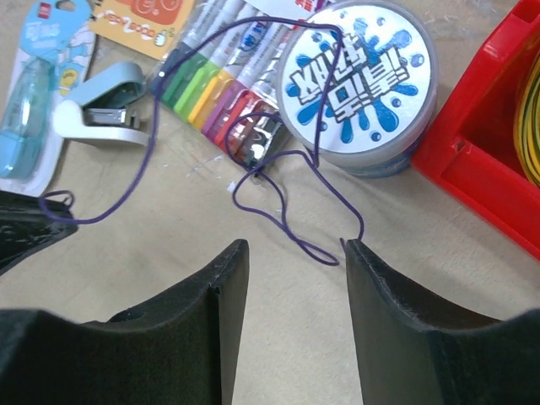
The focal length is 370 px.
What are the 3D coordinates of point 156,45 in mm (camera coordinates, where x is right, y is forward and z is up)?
(-75, 252, 105)

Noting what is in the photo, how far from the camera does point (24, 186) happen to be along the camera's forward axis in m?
0.304

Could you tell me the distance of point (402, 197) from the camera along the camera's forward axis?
0.642 feet

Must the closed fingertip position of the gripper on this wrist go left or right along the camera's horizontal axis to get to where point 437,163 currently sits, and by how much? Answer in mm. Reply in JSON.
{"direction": "right", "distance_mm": 62}

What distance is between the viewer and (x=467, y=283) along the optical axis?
0.181 meters

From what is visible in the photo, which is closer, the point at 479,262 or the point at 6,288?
the point at 479,262

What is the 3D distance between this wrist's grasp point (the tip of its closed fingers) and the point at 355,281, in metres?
0.034

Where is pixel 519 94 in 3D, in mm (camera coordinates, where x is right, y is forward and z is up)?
(111, 154, 49)

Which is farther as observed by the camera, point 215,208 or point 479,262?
point 215,208

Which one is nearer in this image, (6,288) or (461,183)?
(461,183)

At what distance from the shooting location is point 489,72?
0.118 meters

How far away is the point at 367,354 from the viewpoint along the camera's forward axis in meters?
0.099

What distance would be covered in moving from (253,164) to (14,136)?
0.644 ft

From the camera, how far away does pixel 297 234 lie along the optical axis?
0.218m

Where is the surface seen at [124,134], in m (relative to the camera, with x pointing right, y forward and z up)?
(-0.092, 0.242, 0.043)

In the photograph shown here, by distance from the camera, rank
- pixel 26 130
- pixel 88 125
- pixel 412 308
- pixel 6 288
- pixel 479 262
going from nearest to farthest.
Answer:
pixel 412 308 < pixel 479 262 < pixel 88 125 < pixel 26 130 < pixel 6 288

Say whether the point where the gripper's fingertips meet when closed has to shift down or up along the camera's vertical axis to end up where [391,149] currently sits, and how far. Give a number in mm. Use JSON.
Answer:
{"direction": "up", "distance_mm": 38}

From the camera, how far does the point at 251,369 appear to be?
226mm

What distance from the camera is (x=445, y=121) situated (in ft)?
0.458

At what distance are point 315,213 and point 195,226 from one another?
0.082 metres

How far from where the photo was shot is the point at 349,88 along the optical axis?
0.140 meters

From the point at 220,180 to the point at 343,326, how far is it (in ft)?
0.386

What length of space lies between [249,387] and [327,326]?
0.065 metres

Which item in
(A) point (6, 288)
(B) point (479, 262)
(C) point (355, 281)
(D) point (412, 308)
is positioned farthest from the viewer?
(A) point (6, 288)

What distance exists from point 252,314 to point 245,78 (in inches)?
5.66

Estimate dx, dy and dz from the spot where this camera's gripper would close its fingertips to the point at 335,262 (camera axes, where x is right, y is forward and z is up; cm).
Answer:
(2.7, 6.0, -1.7)

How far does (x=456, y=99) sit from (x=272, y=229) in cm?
12.7
